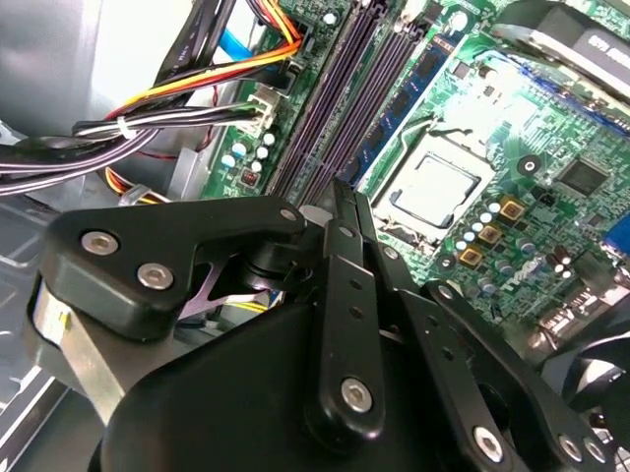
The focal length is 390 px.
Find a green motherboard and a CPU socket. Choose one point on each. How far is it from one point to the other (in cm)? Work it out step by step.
Green motherboard: pixel (552, 192), depth ≈ 21.8 cm
CPU socket: pixel (440, 177), depth ≈ 21.5 cm
Difference across the image ≈ 6.5 cm
Depth difference = 21.8 - 21.5 = 0.3 cm
Straight-line distance = √(difference across the image² + depth difference²) = √(6.5² + 0.3²) = 6.5 cm
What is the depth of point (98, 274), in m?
0.067
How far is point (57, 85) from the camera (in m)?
0.230
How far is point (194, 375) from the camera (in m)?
0.061
